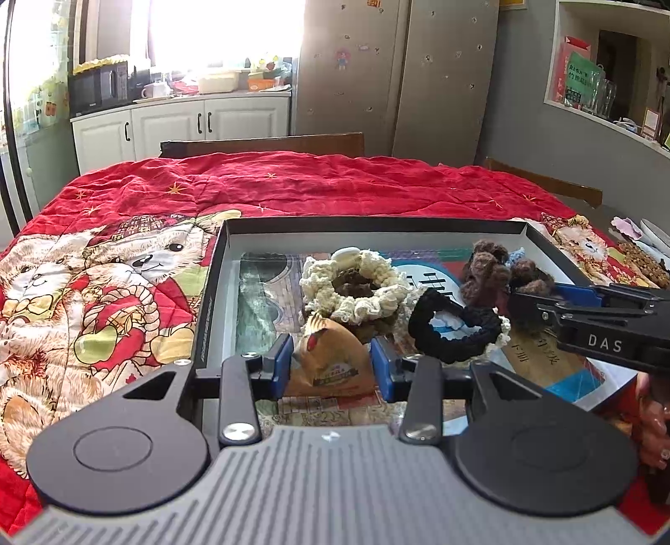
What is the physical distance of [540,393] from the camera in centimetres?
6.5

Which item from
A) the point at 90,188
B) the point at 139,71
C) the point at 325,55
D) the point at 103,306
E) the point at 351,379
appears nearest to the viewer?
the point at 351,379

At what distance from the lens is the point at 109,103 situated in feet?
4.103

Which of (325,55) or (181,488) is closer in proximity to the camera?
(181,488)

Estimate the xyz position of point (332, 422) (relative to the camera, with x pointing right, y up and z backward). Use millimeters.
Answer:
(0, -81, -148)

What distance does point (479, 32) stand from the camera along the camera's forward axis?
102.6 cm

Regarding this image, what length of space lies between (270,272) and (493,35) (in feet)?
5.243

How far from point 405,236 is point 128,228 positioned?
292 millimetres

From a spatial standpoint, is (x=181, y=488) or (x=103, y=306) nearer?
(x=181, y=488)

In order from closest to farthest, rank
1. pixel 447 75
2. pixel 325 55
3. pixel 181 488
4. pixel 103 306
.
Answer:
pixel 181 488, pixel 103 306, pixel 325 55, pixel 447 75

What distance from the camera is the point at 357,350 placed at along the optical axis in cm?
13.5

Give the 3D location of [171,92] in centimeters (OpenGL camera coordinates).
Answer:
(-91.0, 99.0, -140.5)

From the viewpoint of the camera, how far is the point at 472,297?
224 mm

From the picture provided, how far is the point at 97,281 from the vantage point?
220 mm

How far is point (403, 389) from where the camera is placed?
0.093 meters

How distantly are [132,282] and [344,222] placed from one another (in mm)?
190

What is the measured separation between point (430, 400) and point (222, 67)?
206.6cm

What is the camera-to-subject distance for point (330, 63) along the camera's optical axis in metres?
1.081

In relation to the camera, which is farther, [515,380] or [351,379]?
[351,379]

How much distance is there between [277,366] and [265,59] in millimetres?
1881

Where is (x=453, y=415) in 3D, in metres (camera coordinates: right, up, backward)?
(0.069, -0.084, -0.151)

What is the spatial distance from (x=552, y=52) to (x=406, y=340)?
143.2cm

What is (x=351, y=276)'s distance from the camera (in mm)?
205
